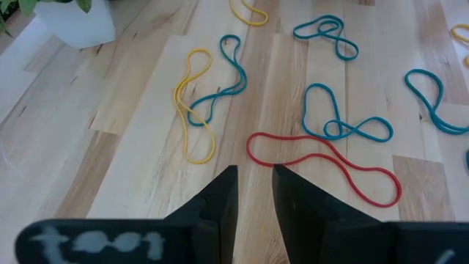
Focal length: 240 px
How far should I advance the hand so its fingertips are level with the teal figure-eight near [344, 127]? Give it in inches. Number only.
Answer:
5.3
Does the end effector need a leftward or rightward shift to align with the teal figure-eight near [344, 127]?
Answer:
right
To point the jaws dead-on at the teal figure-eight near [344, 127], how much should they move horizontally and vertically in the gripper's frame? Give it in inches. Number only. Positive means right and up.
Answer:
(3.9, -0.8)
